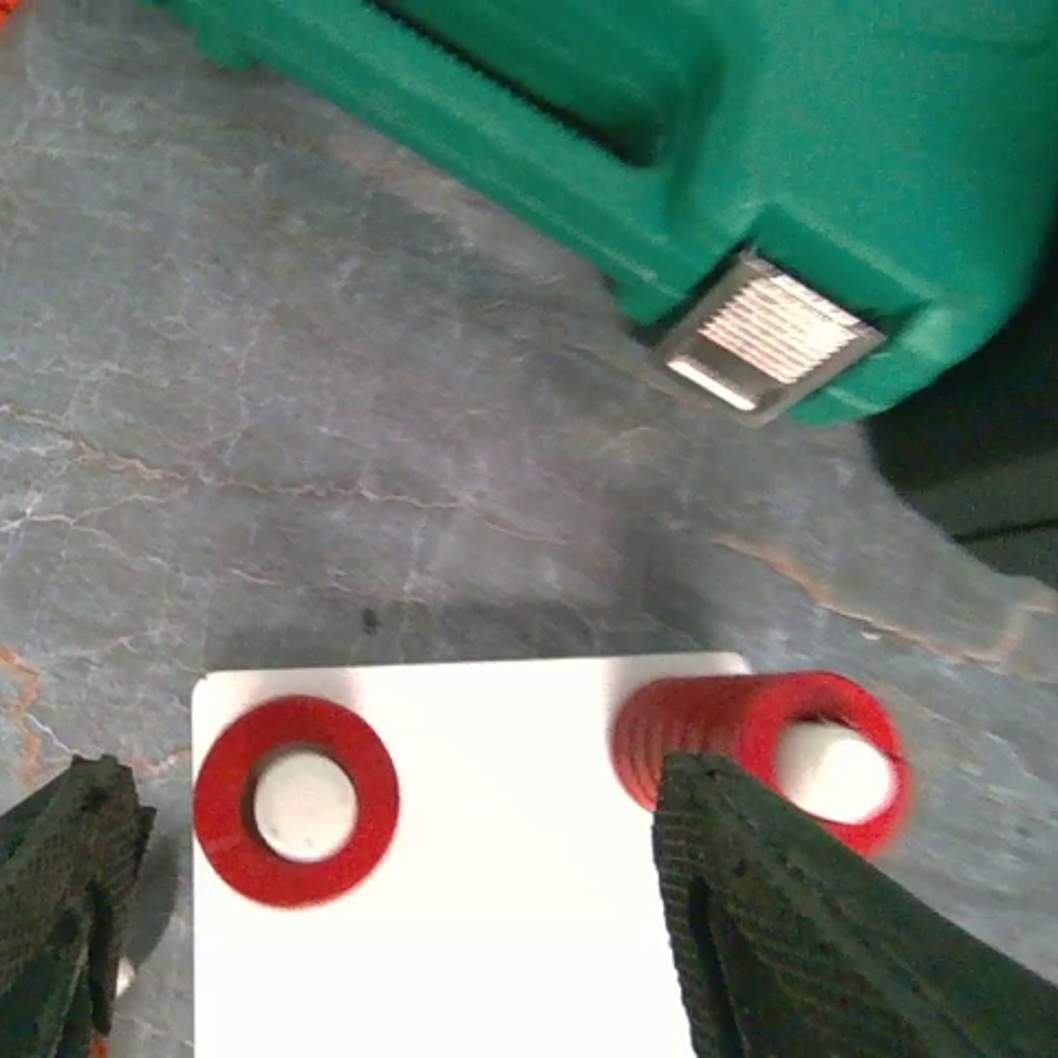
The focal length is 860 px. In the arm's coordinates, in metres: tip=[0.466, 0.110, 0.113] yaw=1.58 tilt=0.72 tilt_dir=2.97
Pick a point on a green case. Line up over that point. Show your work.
Green case: at (871, 144)
Where the gripper would land: (380, 823)
Gap right in the image ≈ 0.097 m
Gap up in the image ≈ 0.127 m
Image right, in the arm's axes = (cos(yaw), sin(yaw)) = (cos(1.58), sin(1.58)) = (-0.009, 1.000)
Image up, in the arm's axes = (-sin(yaw), cos(yaw)) = (-1.000, -0.009)
Move = gap right × image right + gap up × image up = 0.097 × (-0.009, 1.000) + 0.127 × (-1.000, -0.009) = (-0.128, 0.096) m
Target = tip + move = (0.466, 0.110) + (-0.128, 0.096) = (0.338, 0.206) m
Length of the move = √((-0.128)² + 0.096²) = 0.160 m
Lined up before the move (within 0.02 m)? 0.160 ≥ 0.02, so no
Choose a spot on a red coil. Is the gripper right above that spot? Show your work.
Red coil: at (735, 717)
Where the gripper would land: (380, 823)
Gap right in the image ≈ 0.057 m
Gap up in the image ≈ 0.015 m
Image right, in the arm's axes = (cos(yaw), sin(yaw)) = (cos(1.58), sin(1.58)) = (-0.009, 1.000)
Image up, in the arm's axes = (-sin(yaw), cos(yaw)) = (-1.000, -0.009)
Move = gap right × image right + gap up × image up = 0.057 × (-0.009, 1.000) + 0.015 × (-1.000, -0.009) = (-0.016, 0.057) m
Target = tip + move = (0.466, 0.110) + (-0.016, 0.057) = (0.450, 0.167) m
Length of the move = √((-0.016)² + 0.057²) = 0.059 m
Lined up (within 0.02 m)? 0.059 ≥ 0.02, so no
